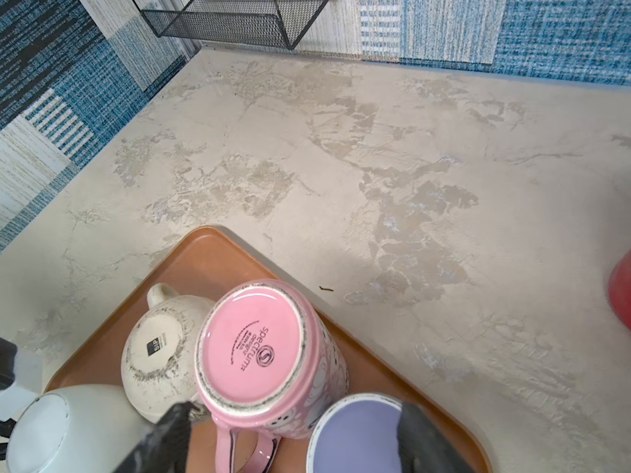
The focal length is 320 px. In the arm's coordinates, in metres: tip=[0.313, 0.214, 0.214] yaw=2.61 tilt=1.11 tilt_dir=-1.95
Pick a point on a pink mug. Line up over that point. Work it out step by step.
Pink mug: pixel (269, 359)
Going straight down, the gripper lands at: (347, 454)
Offset right in the picture ≈ -0.039 m
Offset up in the picture ≈ 0.046 m
Picture right, in the arm's axes = (cos(yaw), sin(yaw)) = (cos(2.61), sin(2.61)) = (-0.862, 0.507)
Picture up, in the arm's axes = (-sin(yaw), cos(yaw)) = (-0.507, -0.862)
Move = offset right × picture right + offset up × picture up = -0.039 × (-0.862, 0.507) + 0.046 × (-0.507, -0.862) = (0.010, -0.059) m
New position = tip + move = (0.313, 0.214) + (0.010, -0.059) = (0.323, 0.155) m
Distance to move = √(0.010² + (-0.059)²) = 0.060 m
Lined up before the move (within 0.02 m)? 0.060 ≥ 0.02, so no
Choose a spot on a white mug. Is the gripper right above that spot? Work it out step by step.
White mug: pixel (79, 428)
Going straight down, the gripper lands at: (347, 454)
Offset right in the picture ≈ -0.191 m
Offset up in the picture ≈ 0.021 m
Picture right, in the arm's axes = (cos(yaw), sin(yaw)) = (cos(2.61), sin(2.61)) = (-0.862, 0.507)
Picture up, in the arm's axes = (-sin(yaw), cos(yaw)) = (-0.507, -0.862)
Move = offset right × picture right + offset up × picture up = -0.191 × (-0.862, 0.507) + 0.021 × (-0.507, -0.862) = (0.154, -0.115) m
New position = tip + move = (0.313, 0.214) + (0.154, -0.115) = (0.467, 0.099) m
Distance to move = √(0.154² + (-0.115)²) = 0.192 m
Lined up (within 0.02 m)? 0.192 ≥ 0.02, so no
